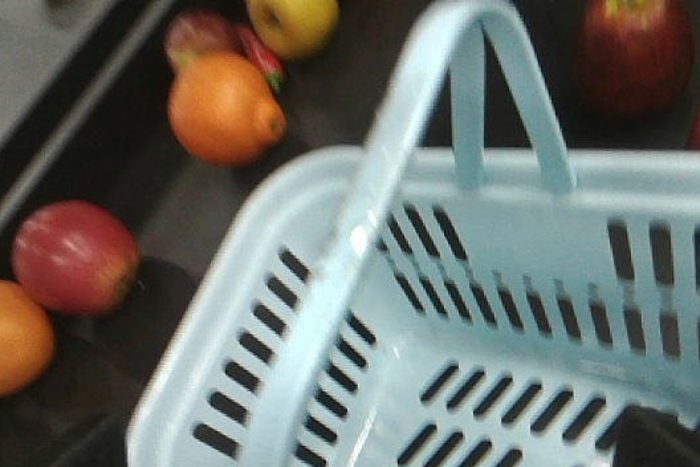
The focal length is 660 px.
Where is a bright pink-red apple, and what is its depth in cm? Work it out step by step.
Position in the image: (76, 255)
Endpoints: (57, 311), (93, 204)
Size in the image = sqrt((93 - 57)^2 + (311 - 204)^2) = 113 px
Actual size: about 9.4 cm
Depth = focal length * actual size / size in the image = 660 * 9.4 / 113 = 54.9 cm
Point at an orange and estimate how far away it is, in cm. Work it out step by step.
Position in the image: (8, 332)
Endpoints: (9, 281), (9, 393)
Size in the image = 393 - 281 = 112 px
Actual size: about 9.3 cm
Depth = focal length * actual size / size in the image = 660 * 9.3 / 112 = 54.8 cm
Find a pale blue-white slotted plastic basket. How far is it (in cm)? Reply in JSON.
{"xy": [420, 332], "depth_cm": 42.1}
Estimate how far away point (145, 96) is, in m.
0.69
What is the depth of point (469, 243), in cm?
32.3
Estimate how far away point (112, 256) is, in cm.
53.9
